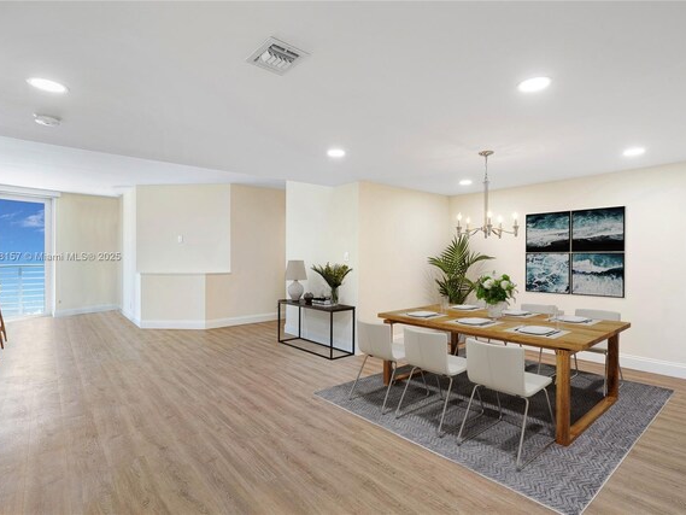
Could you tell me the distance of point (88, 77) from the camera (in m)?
2.16

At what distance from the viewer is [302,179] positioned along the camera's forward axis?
4962 millimetres

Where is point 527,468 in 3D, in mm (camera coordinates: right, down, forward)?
(1192, 1360, 2272)

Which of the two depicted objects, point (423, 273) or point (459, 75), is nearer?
point (459, 75)

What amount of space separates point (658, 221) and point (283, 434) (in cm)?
472

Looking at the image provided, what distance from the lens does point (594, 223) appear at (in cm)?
456

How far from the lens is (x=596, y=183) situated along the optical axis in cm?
455

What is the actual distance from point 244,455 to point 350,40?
2637mm

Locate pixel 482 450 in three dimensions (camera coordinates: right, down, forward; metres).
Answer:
(0.99, 1.36, 2.49)

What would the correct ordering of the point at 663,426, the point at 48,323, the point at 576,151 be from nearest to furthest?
the point at 663,426, the point at 576,151, the point at 48,323

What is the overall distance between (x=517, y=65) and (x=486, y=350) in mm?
1811

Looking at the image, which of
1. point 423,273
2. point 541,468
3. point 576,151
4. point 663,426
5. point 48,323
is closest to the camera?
point 541,468

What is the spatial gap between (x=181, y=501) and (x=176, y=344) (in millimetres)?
3839

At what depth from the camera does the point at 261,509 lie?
195cm

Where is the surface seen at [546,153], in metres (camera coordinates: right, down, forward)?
(2.10, -1.07, 3.62)

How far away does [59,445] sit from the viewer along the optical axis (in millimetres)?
2622

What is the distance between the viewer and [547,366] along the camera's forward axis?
4.41 meters

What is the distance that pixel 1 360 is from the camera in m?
4.75

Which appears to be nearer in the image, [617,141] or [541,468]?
[541,468]

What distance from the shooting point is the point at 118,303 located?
865cm

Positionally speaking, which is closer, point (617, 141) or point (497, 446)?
point (497, 446)

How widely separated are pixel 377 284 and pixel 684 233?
3632 millimetres

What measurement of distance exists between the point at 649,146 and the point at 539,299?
2415 mm
